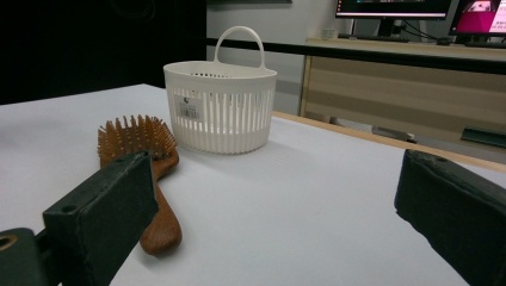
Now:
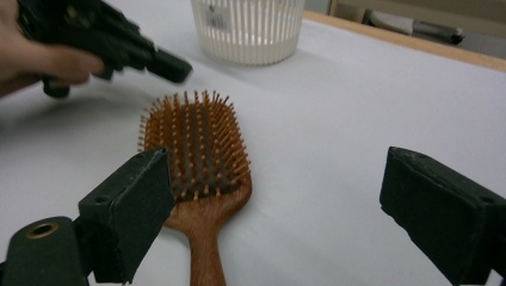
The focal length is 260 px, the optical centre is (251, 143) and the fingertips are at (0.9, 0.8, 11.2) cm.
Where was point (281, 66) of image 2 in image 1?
[252, 154]
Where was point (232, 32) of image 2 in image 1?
[204, 123]
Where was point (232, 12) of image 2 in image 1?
[205, 107]
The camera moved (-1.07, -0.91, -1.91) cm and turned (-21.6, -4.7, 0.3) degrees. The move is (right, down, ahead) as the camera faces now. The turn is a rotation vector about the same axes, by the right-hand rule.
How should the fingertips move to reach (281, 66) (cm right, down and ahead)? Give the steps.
Same point in image 1: (252, 154)
Lens distortion: small, but the parallax is too slight for a reliable depth
Estimated depth ≈ 34.8 cm
Right of the camera = (x - centre x) × depth / focal length = (281 - 251) × 34.8 / 260 = 4.0 cm
Down from the camera = (y - centre y) × depth / focal length = (66 - 143) × 34.8 / 260 = -10.3 cm
From the fingertips = (right, down, depth) - fingertips = (4.0, -10.3, 34.8) - (0.9, 0.8, 11.2) = (3.1, -11.1, 23.6) cm
Would closing now pinch that exact spot? no
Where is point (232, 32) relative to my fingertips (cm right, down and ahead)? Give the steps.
Same point in image 1: (204, 123)
Lens distortion: small
With the camera's turn undone = (204, 123) rotated by (21.6, 4.7, -0.3) degrees = (222, 17)
Shift in y = 17 - 32 = -15 px
Pixels from centre = 17 - 143 = -126 px
Depth = (focal length × move down - pixels from centre × move ahead) / shift = (260 × (-0.91) - (-126) × (-1.91)) / (-15) = (-236.6 - 240.66) / (-15) = -477.26 / (-15) = 31.8 cm
Right of the camera = (x - centre x) × depth / focal length = (232 - 251) × 31.8 / 260 = -2.3 cm
Down from the camera = (y - centre y) × depth / focal length = (32 - 143) × 31.8 / 260 = -13.6 cm
From the fingertips = (right, down, depth) - fingertips = (-2.3, -13.6, 31.8) - (0.9, 0.8, 11.2) = (-3.2, -14.4, 20.6) cm
Would closing now pinch that exact spot? no
